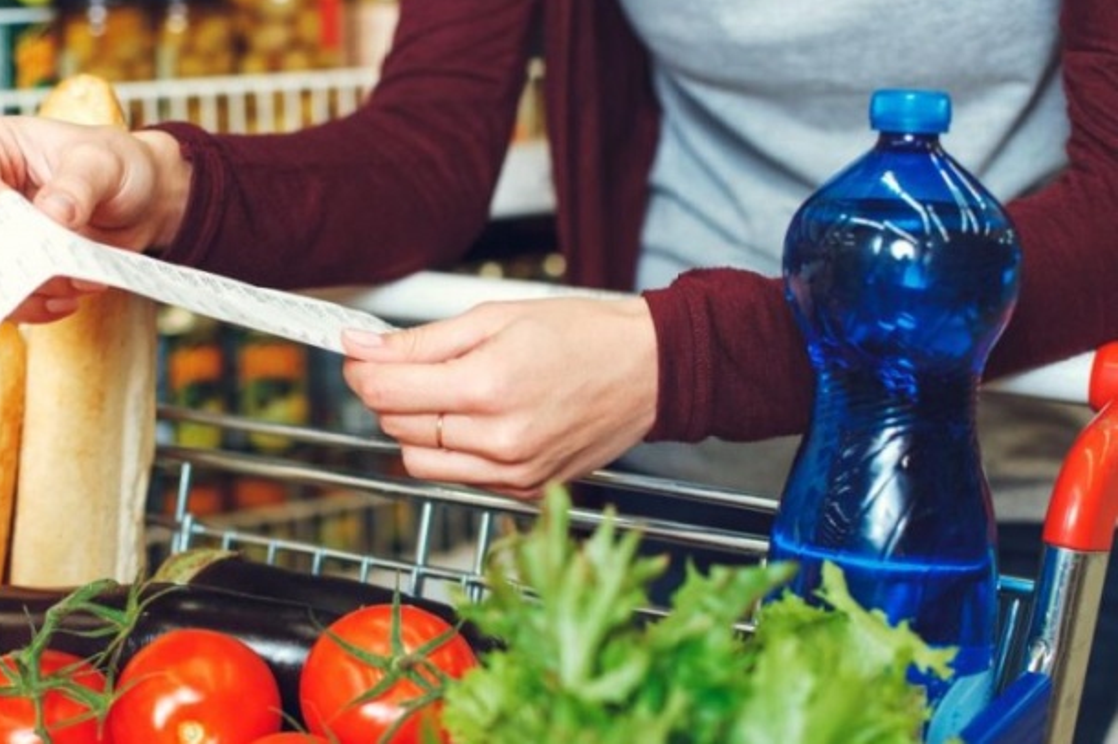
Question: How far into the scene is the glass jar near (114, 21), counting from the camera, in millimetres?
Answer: 1985 mm

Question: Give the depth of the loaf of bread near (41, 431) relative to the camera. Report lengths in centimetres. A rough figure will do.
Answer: 138 cm

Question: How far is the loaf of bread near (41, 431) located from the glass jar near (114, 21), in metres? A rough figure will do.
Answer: 0.66 m

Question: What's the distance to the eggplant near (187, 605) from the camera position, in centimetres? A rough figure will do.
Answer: 125 cm

